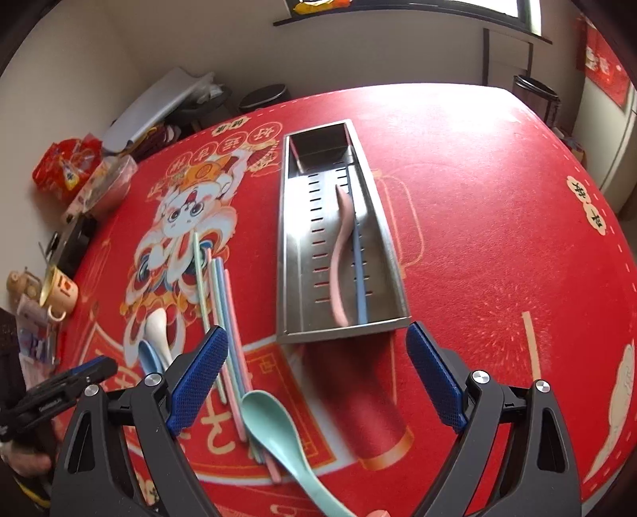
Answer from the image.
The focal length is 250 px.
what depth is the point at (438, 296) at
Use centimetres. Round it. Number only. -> 20
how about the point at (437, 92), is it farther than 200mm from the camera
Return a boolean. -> true
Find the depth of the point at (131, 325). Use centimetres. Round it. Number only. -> 27
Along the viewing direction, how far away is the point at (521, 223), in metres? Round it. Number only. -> 0.20
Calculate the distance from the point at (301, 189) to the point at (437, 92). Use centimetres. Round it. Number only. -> 39
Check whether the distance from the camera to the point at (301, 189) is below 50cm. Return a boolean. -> true
